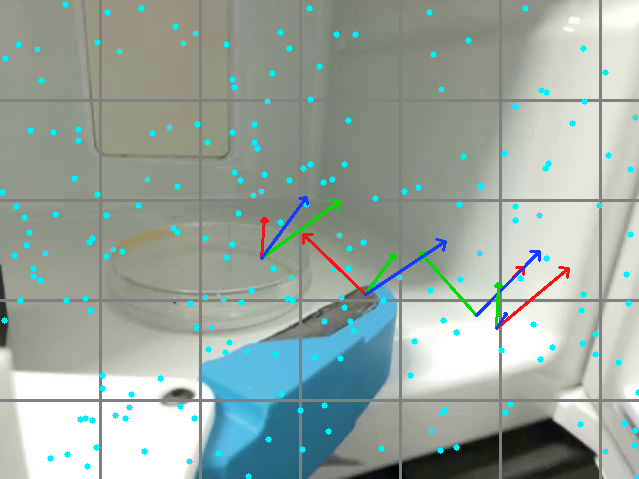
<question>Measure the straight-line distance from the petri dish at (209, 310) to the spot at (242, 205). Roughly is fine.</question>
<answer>About 21 centimetres.</answer>
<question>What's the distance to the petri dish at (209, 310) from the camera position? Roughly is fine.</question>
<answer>The depth is 19 centimetres.</answer>
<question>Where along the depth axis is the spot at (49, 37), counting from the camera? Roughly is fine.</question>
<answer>Roughly 31 centimetres from the viewpoint.</answer>
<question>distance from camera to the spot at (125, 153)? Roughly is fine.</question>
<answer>Maybe 35 centimetres.</answer>
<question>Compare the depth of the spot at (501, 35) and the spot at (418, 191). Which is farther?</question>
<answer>The more distant is the spot at (418, 191).</answer>
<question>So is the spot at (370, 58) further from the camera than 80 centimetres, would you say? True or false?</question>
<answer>false</answer>
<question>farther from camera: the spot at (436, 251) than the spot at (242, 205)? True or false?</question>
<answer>false</answer>
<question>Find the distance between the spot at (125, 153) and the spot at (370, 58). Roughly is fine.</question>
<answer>Best guess: 20 centimetres.</answer>
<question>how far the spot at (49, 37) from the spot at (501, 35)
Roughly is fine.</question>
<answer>Approximately 30 centimetres.</answer>
